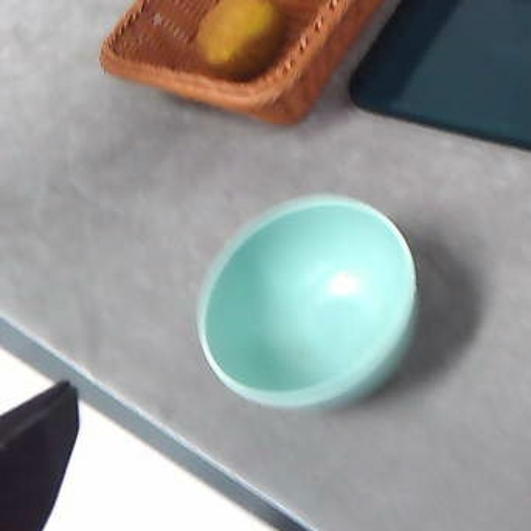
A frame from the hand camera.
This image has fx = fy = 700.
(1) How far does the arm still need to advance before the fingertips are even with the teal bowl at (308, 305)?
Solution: About 0.265 meters
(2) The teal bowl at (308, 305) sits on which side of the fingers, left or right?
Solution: Left
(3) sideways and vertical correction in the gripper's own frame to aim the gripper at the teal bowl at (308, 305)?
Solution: 0.017 meters to the left / 0.116 meters down
